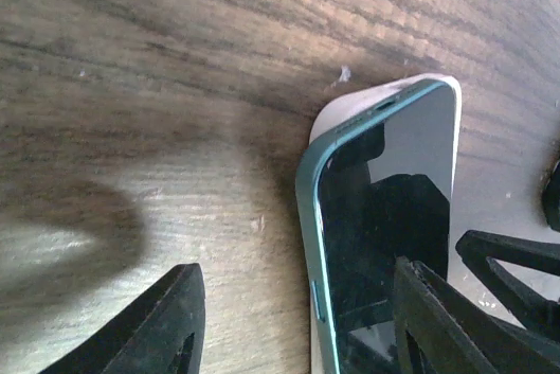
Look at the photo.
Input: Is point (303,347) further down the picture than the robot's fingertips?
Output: yes
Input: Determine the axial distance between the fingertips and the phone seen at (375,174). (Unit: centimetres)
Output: 3.6
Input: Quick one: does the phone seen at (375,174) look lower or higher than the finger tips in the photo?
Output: higher
